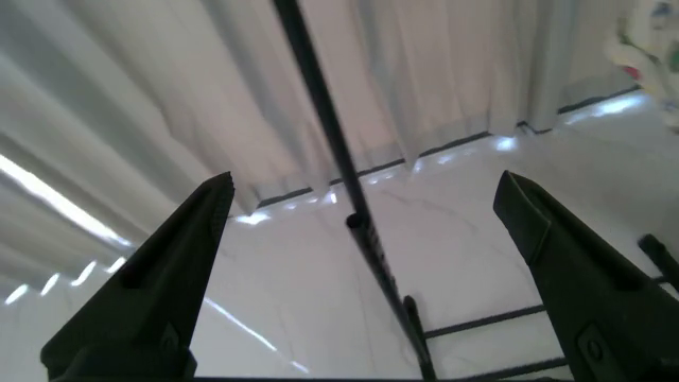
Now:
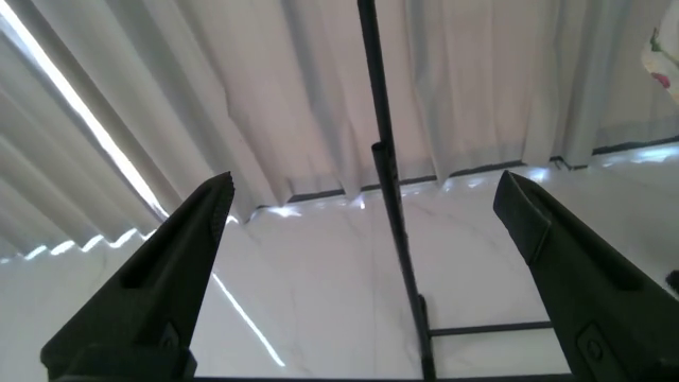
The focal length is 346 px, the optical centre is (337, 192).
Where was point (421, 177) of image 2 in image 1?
[390, 163]
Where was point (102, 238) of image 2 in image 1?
[59, 277]
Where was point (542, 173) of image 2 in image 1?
[509, 141]
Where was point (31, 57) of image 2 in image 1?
out of view
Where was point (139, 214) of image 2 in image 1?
[93, 249]
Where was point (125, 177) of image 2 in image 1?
[68, 216]
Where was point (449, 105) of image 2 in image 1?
[409, 86]
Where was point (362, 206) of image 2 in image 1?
[334, 200]
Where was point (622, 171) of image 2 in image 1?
[586, 129]
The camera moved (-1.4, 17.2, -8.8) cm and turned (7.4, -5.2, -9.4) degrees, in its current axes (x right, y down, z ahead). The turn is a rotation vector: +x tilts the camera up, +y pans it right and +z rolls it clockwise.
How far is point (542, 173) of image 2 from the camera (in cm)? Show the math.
Match in image 1: (509, 141)
Lens distortion: small
Without the rotation = (509, 141) rotated by (-7.4, 5.2, 9.4) degrees = (552, 217)
Disparity in y = 217 - 173 = 44 px
Pixels from centre = 217 - 192 = 25 px
Depth = (focal length × move down - pixels from centre × move ahead) / disparity = (346 × 17.2 - 25 × (-8.8)) / 44 = (5951.2 - (-220)) / 44 = 6171.2 / 44 = 140.3 cm
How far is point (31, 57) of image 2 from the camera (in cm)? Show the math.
Match in image 1: out of view, so can't triangulate
Estimated depth ≈ 117.5 cm
